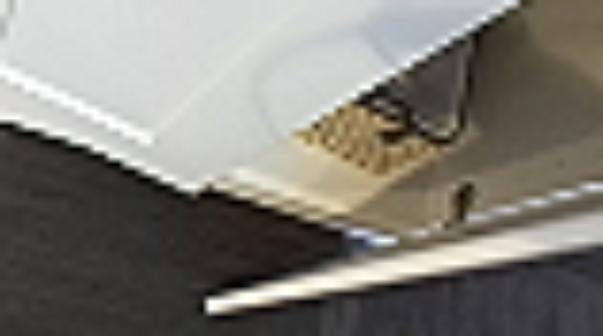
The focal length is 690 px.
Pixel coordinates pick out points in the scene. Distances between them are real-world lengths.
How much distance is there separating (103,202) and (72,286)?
4.89 inches

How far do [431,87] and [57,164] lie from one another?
1.763ft

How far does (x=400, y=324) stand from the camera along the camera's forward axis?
118.6 cm

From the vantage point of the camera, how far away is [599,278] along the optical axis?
1488 millimetres

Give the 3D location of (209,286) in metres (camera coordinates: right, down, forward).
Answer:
(-0.135, 0.176, 1.023)

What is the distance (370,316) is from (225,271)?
275 millimetres

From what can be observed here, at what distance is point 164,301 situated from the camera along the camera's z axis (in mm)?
986

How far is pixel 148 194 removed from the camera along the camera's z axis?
1.013 metres

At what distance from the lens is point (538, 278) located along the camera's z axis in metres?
1.377

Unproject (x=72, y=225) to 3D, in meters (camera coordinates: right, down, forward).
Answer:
(-0.313, 0.078, 0.947)

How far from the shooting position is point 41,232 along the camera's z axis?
925 millimetres

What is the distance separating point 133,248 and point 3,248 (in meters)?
0.170

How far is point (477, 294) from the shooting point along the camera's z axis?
129.2 cm

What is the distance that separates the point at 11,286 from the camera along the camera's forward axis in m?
0.890

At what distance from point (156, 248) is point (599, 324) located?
985 millimetres

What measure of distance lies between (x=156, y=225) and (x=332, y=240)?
0.994ft

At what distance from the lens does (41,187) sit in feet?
3.083

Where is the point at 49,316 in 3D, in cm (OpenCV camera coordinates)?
(-32.9, 19.5, 90.3)
